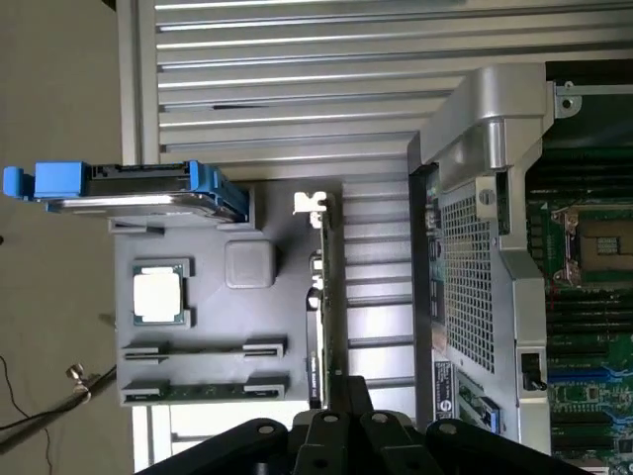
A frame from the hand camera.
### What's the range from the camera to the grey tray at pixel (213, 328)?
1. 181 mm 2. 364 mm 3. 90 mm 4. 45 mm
2.

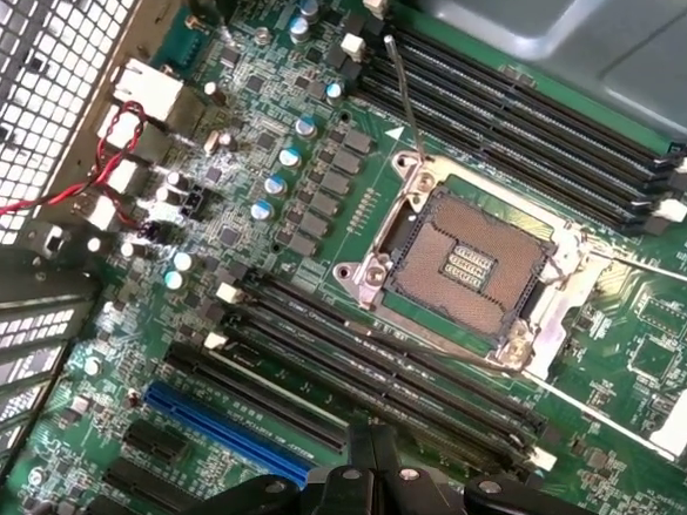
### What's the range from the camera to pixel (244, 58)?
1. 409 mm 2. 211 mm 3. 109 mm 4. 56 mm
2.

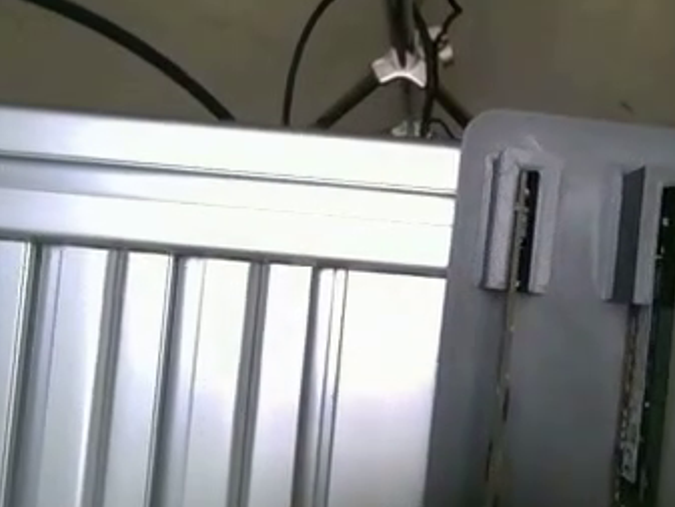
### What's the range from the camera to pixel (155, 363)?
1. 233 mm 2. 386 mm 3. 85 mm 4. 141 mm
1.

